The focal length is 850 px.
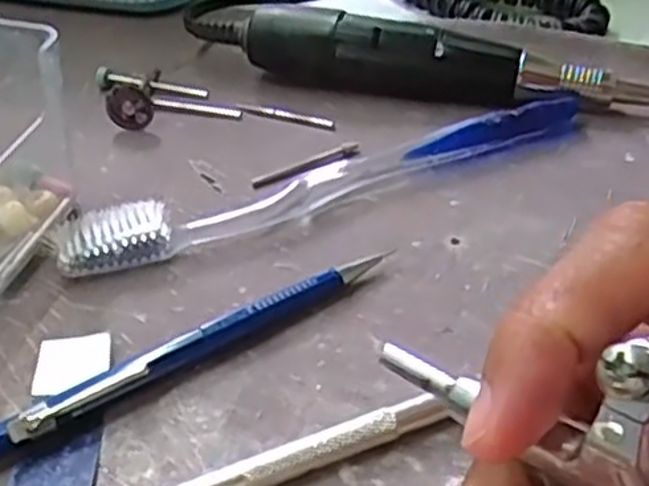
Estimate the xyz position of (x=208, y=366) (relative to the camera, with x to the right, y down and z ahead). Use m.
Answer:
(-0.032, 0.034, 0.234)

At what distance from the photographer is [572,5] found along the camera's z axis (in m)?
0.380

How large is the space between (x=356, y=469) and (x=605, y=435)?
95mm

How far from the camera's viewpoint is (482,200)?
0.284 meters

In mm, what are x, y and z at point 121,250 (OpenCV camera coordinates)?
(-63, 3, 261)

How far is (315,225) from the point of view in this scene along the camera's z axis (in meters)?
0.281

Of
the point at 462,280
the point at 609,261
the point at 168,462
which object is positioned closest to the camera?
the point at 609,261

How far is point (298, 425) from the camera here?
0.717 feet

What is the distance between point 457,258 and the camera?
26.5 centimetres

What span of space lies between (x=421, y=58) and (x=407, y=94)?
0.054ft

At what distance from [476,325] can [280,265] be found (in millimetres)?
64

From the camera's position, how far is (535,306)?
132 mm

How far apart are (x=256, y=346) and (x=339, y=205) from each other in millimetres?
67

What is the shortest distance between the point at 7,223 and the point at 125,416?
0.286ft

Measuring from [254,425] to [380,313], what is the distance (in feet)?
0.172

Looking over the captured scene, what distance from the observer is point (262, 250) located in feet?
0.888

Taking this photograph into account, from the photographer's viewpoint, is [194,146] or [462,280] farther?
[194,146]

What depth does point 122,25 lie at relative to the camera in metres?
0.394

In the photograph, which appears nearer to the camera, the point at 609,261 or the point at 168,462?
the point at 609,261

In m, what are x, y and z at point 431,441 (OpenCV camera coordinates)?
(0.027, 0.050, 0.213)

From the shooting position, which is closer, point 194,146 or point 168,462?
point 168,462

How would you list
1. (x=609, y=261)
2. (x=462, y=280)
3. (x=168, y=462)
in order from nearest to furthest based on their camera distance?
(x=609, y=261) < (x=168, y=462) < (x=462, y=280)

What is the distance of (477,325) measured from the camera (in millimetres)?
242
